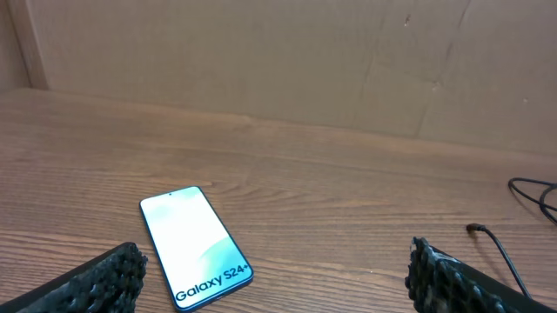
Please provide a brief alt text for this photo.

Galaxy S24 and black cable on wooden surface

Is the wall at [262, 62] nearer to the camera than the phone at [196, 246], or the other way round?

phone

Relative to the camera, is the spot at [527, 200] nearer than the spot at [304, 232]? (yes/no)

no

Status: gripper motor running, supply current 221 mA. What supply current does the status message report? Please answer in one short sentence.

The reported supply current is 221 mA.

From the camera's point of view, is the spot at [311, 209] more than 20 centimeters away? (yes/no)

yes

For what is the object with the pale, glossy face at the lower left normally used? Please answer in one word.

Communication

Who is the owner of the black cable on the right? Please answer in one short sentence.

The photo does not show who owns the cable.

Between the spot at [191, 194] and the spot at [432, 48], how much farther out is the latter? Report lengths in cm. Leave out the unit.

18.7

